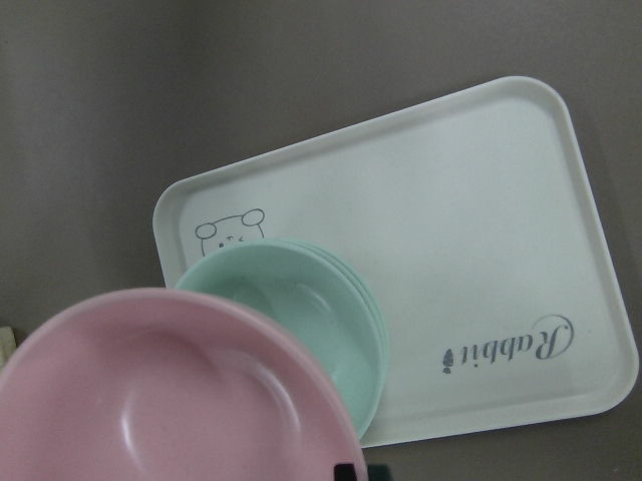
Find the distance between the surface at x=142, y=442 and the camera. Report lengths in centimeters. Approx. 18.9 centimeters.
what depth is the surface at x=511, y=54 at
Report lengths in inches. Approx. 12.2 inches.
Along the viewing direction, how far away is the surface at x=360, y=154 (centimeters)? Approx. 33.4 centimeters.
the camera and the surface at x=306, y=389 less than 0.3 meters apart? Yes.
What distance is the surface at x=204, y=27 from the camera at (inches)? Approx. 14.5 inches.
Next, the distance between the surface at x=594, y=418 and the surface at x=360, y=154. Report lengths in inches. Approx. 9.2 inches.
